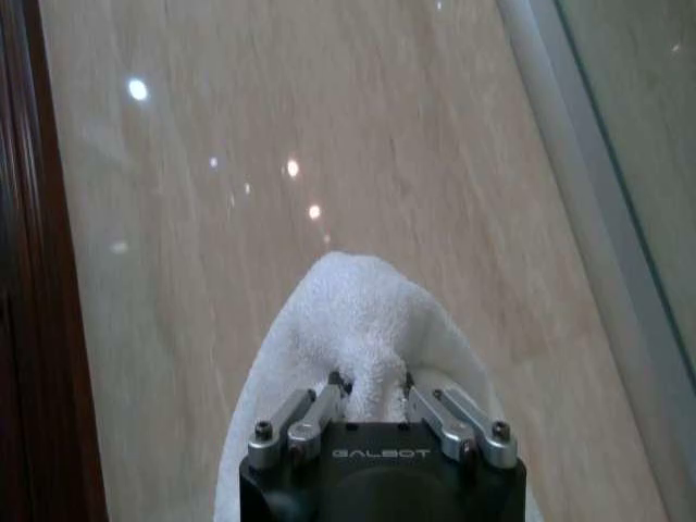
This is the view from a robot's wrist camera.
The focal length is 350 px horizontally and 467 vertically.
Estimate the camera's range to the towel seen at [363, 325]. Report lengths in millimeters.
The depth is 191 millimeters.

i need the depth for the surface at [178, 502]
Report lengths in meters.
About 0.336 meters from the camera.

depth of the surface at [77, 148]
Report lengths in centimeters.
Around 39.3 centimeters.

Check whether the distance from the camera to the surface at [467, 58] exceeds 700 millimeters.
No

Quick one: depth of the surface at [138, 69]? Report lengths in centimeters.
I'd estimate 40.0 centimeters.

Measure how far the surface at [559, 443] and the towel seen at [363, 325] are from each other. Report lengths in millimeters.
~241 millimeters

